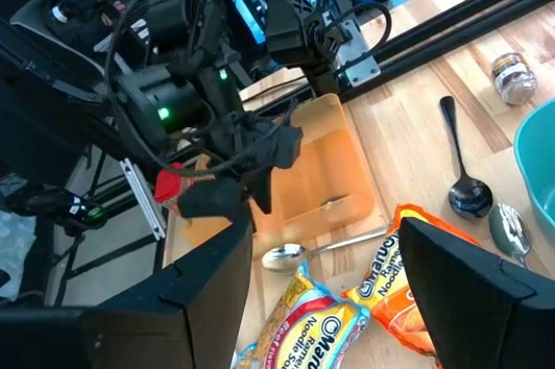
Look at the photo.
Prompt: For someone being photographed and looking back at this camera, is the small jar at pixel (514, 80) on their right or left?
Response: Left

Prompt: Which half of the picture (right or left) would you mask so that the black spoon at pixel (471, 195) disappears?
Response: Right

Prompt: For a narrow frame that holds only half the photo, right or left, which half should go in so the black spoon at pixel (471, 195) is included?
Response: Right

Prompt: To slip past the small jar at pixel (514, 80) without contact, should the gripper travel along the left or right part of the frame?
Response: Left

